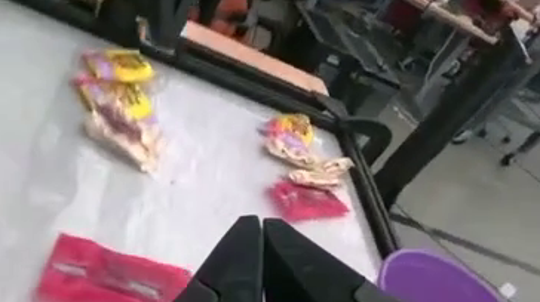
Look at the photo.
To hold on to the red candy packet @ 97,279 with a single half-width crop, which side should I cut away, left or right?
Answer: right
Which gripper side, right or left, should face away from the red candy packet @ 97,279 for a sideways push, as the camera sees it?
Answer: right
